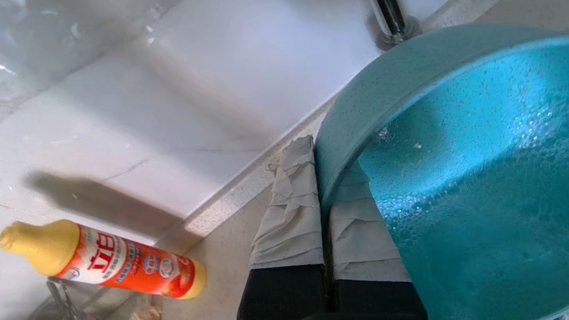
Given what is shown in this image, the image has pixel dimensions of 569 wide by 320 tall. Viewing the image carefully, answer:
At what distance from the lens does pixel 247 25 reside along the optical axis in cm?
33.9

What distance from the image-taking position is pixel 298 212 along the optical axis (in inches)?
3.67

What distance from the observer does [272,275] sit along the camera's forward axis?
78mm

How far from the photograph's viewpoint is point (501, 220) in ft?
0.48

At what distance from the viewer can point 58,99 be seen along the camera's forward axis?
31.6 centimetres

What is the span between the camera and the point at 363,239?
8.7cm

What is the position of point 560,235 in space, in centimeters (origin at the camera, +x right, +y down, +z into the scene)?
(10.5, 2.9, 13.2)

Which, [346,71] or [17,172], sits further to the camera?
[346,71]

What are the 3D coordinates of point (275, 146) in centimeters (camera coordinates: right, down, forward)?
(-1.2, -1.8, 46.0)

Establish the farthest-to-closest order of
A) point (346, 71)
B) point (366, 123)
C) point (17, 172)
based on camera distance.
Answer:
point (346, 71) → point (17, 172) → point (366, 123)

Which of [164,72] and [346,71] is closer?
[164,72]

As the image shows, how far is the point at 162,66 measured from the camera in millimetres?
334

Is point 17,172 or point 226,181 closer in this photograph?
point 17,172

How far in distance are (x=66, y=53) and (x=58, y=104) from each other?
53mm

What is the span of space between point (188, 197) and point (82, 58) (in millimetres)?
217

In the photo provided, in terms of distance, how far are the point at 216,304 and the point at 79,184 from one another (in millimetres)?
222

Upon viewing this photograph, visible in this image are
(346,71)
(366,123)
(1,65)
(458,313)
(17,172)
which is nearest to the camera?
(366,123)

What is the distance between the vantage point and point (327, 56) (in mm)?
400

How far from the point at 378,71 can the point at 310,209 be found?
0.178 feet

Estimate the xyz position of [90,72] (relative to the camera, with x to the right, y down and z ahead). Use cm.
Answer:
(-17.7, -7.9, 31.3)

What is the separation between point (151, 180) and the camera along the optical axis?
420 millimetres

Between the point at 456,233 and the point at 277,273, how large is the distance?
0.354 feet

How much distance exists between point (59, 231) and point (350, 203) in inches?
13.34
